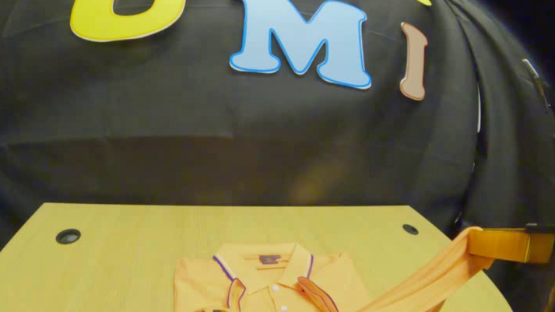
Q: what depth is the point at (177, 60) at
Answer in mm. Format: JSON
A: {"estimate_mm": 525}
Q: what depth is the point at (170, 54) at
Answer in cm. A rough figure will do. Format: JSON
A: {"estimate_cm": 52}
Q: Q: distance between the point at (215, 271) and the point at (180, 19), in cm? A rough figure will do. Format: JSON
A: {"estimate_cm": 64}
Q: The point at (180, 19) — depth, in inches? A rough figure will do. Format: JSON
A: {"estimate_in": 20}
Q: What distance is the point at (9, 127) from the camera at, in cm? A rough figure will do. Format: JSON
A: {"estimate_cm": 38}
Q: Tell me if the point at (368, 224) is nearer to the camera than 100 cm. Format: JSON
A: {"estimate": true}
